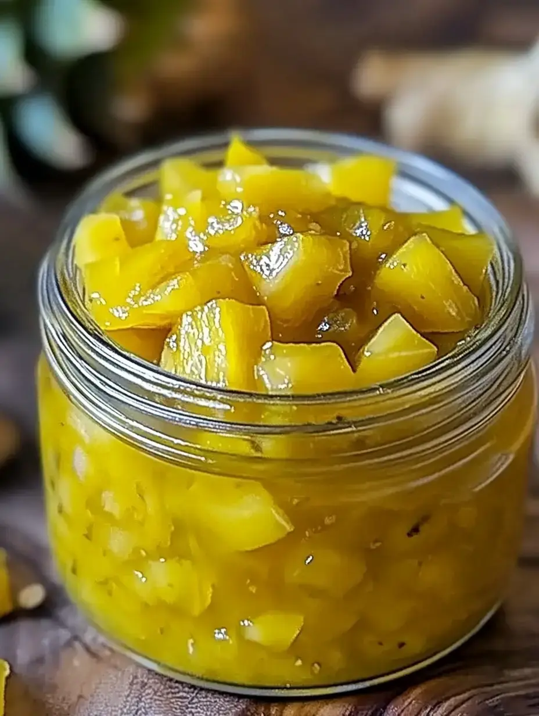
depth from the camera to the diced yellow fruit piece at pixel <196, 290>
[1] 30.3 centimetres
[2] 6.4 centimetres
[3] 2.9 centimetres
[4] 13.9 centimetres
1
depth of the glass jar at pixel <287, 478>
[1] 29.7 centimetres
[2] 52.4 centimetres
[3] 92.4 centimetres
1
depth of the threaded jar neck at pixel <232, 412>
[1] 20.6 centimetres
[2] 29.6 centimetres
2
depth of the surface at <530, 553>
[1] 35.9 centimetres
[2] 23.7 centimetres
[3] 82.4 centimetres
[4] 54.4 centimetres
1
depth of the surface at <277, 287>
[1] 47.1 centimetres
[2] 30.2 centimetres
2
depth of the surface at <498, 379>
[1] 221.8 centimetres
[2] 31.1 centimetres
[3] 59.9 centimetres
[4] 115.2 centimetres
2
